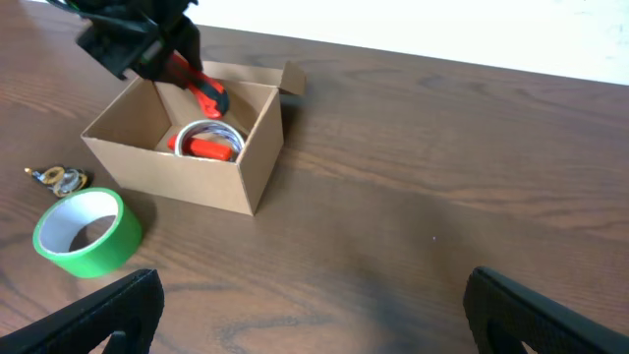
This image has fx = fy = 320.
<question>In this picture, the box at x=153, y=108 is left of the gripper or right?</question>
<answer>Left, I think.</answer>
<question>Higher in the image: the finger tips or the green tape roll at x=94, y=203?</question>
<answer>The green tape roll at x=94, y=203 is higher in the image.</answer>
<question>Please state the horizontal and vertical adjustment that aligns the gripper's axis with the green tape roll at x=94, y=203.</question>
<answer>Move 26.0 cm left and 11.5 cm down.</answer>
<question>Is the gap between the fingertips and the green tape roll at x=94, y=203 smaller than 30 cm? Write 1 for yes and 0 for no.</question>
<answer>0</answer>
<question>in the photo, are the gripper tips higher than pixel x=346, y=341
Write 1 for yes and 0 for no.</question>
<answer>1.</answer>
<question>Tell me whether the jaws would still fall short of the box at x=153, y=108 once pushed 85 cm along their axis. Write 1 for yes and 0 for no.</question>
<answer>0</answer>
